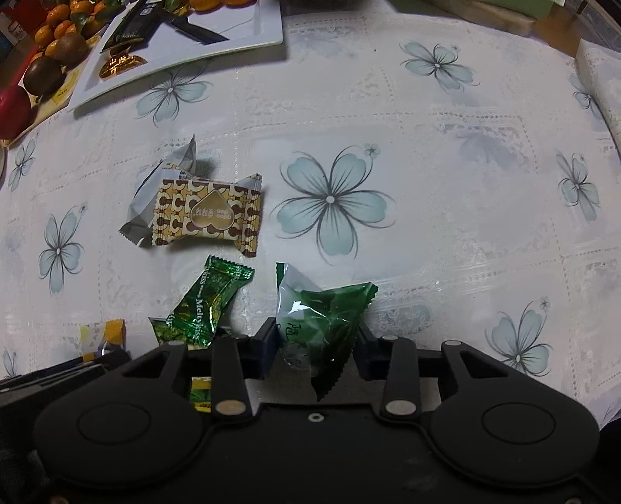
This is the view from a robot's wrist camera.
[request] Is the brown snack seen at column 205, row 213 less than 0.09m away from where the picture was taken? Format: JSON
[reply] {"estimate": false}
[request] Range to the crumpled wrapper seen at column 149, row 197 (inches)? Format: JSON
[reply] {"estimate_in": 6.4}
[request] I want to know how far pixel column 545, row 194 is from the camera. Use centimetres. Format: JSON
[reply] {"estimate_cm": 18.9}
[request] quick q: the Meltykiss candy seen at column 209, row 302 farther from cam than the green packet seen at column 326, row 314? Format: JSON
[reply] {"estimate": true}
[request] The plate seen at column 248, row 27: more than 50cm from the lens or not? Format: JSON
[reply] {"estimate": false}
